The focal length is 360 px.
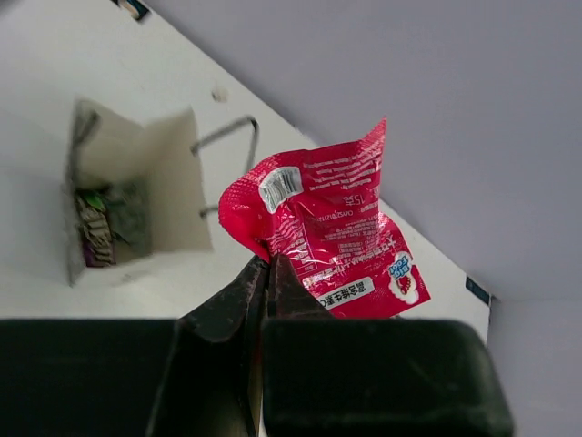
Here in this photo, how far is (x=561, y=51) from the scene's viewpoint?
41.0cm

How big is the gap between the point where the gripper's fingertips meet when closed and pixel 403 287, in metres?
0.060

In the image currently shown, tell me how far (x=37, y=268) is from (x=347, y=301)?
0.398 m

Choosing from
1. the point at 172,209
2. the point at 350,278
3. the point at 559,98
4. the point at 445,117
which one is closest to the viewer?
the point at 350,278

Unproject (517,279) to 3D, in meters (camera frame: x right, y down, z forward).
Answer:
(0.550, 0.134, 0.831)

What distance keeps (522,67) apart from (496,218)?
332mm

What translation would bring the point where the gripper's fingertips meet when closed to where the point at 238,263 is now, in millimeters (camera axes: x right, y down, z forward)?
(-64, 47, 397)

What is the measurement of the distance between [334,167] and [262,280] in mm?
52

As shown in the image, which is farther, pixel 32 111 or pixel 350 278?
pixel 32 111

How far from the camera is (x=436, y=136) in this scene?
57.7 centimetres

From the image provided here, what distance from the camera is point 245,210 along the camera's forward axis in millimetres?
135

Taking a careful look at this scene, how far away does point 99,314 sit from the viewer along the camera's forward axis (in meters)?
0.427

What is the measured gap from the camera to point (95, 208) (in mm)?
401

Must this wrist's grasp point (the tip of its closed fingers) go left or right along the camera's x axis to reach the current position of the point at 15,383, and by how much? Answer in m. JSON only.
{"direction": "left", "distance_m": 0.018}

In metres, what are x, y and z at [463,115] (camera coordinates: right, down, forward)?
(0.266, -0.159, 0.526)

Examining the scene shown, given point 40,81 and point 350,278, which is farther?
point 40,81

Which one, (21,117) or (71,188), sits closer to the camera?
(71,188)

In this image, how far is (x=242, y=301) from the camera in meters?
0.092

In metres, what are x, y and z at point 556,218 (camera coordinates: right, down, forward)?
(0.486, -0.006, 0.630)

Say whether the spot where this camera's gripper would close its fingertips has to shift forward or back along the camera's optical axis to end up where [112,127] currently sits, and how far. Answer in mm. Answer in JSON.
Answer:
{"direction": "forward", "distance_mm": 137}

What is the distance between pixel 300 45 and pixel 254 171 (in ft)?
1.543

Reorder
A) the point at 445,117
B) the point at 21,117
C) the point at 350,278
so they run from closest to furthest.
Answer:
1. the point at 350,278
2. the point at 21,117
3. the point at 445,117

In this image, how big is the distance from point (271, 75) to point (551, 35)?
15.03 inches

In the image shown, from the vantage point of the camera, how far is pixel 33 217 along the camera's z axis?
41.1cm

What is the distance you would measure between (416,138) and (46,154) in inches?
21.35

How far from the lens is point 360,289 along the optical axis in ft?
0.506

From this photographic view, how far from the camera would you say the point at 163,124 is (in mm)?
299
